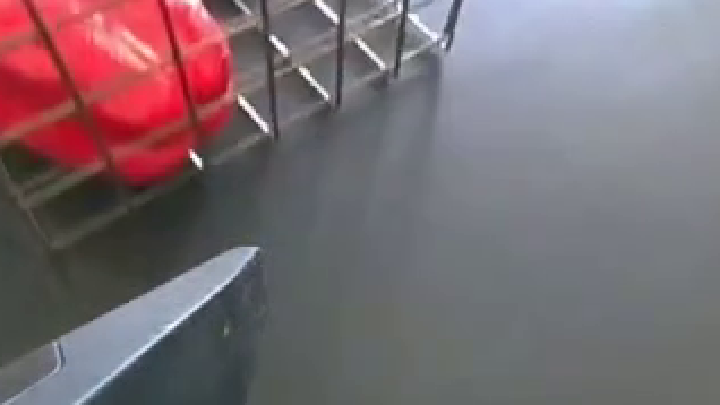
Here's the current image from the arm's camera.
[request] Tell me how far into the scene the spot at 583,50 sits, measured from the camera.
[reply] Approximately 283 mm
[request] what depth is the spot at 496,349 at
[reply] Approximately 215 mm
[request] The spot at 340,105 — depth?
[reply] Approximately 271 mm
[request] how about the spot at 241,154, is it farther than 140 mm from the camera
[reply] Yes
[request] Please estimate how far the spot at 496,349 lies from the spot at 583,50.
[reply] Approximately 133 mm
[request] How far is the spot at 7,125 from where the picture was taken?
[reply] Approximately 230 mm
